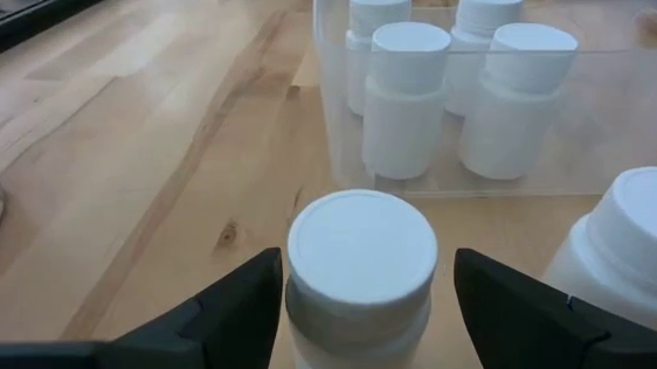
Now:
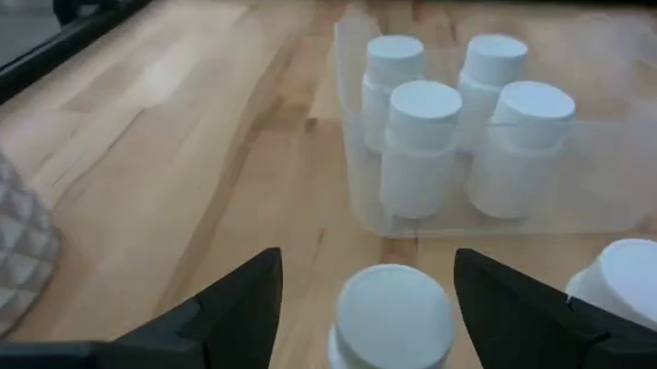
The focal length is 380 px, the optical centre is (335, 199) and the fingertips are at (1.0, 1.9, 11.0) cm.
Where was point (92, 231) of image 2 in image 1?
[45, 193]
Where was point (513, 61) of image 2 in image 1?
[509, 9]
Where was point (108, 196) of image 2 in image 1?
[66, 159]
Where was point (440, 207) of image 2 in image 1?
[428, 167]
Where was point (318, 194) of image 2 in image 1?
[297, 158]
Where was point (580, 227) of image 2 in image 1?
[581, 188]
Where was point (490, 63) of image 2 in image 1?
[483, 12]
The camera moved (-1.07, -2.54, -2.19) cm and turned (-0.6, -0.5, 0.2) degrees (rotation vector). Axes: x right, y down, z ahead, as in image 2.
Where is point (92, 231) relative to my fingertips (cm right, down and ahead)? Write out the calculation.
Match in image 1: (45, 193)
Lens distortion: small
Without the rotation = (45, 193) rotated by (0.6, 0.5, -0.2) degrees = (50, 190)
Parallax in x = 50 - 92 = -42 px
Pixels from centre = 50 - 335 = -285 px
Depth = (focal length * move right - pixels from centre * move ahead) / parallax = (380 * (-1.07) - (-285) * (-2.19)) / (-42) = (-406.6 - 624.15) / (-42) = -1030.75 / (-42) = 24.5 cm
Right of the camera = (x - centre x) * depth / focal length = (92 - 335) * 24.5 / 380 = -15.7 cm
Down from the camera = (y - centre y) * depth / focal length = (231 - 199) * 24.5 / 380 = 2.1 cm
Offset = (right, down, depth) - fingertips = (-15.7, 2.1, 24.5) - (1.0, 1.9, 11.0) = (-16.7, 0.2, 13.5) cm
Would the fingertips close on that exact spot? no
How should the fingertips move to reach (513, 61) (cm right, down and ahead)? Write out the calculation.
Match in image 1: (509, 9)
Lens distortion: small
Without the rotation = (509, 9) rotated by (0.6, 0.5, -0.2) degrees = (513, 3)
Parallax in y = 3 - 61 = -58 px
Pixels from centre = 3 - 199 = -196 px
Depth = (focal length * move down - pixels from centre * move ahead) / parallax = (380 * (-2.54) - (-196) * (-2.19)) / (-58) = (-965.2 - 429.24) / (-58) = -1394.44 / (-58) = 24.0 cm
Right of the camera ~ 11.4 cm
Down from the camera ~ -8.8 cm
Offset = (right, down, depth) - fingertips = (11.4, -8.8, 24.0) - (1.0, 1.9, 11.0) = (10.4, -10.7, 13.0) cm
Would the fingertips close on that exact spot? no
